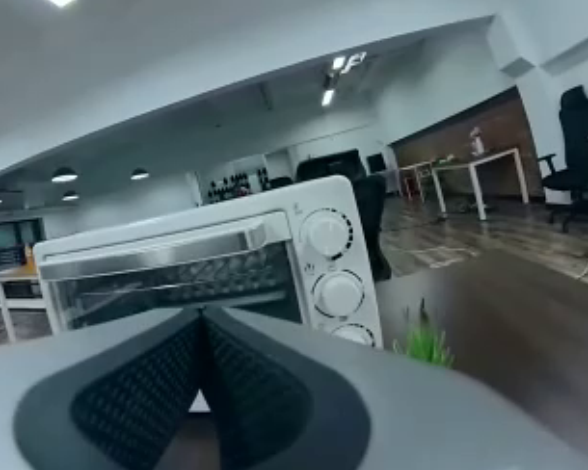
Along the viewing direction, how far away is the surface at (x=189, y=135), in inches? 156.5 inches
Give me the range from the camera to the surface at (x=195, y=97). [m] 2.590 metres
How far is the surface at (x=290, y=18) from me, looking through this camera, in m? 2.401 metres
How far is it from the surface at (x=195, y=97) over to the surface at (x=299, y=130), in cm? 193.6 centimetres
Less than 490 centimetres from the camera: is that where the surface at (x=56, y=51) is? Yep
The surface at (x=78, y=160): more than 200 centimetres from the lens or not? Yep
